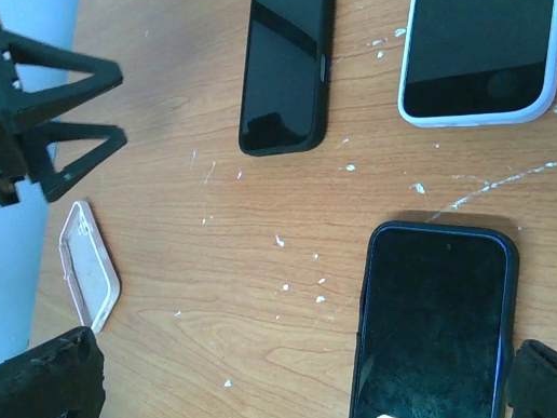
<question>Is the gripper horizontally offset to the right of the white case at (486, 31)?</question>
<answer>Nope</answer>
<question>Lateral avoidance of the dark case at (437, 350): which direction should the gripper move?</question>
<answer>left</answer>
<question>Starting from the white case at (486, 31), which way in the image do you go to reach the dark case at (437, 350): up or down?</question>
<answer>down</answer>
